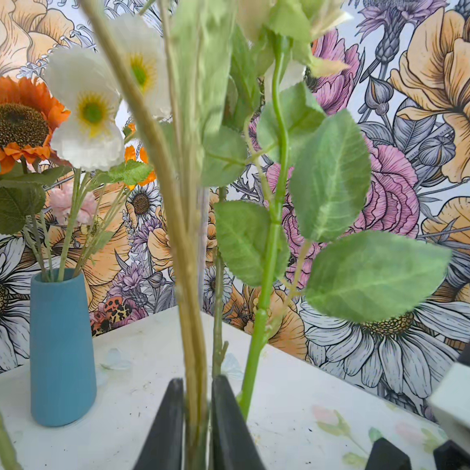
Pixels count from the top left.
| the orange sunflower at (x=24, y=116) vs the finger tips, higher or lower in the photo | higher |
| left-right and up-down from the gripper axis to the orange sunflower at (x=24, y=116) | left by 155 mm, then up by 66 mm |
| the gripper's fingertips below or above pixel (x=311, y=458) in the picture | above |
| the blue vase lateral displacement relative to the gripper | left by 199 mm |
